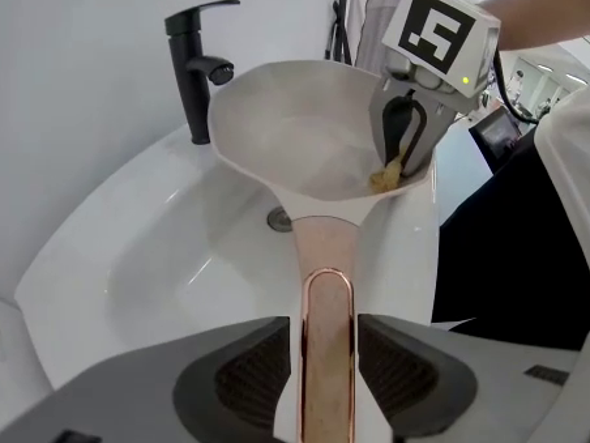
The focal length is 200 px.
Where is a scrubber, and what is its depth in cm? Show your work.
Position in the image: (388, 175)
Endpoints: (372, 190), (401, 169)
Size in pixels = √((401 - 372)² + (190 - 169)²) = 36 px
Physical size ≈ 4.3 cm
Distance = focal length · physical size / size in pixels = 200 · 4.3 / 36 = 23.9 cm
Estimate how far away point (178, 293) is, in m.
0.23
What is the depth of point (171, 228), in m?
0.20
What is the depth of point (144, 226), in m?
0.17
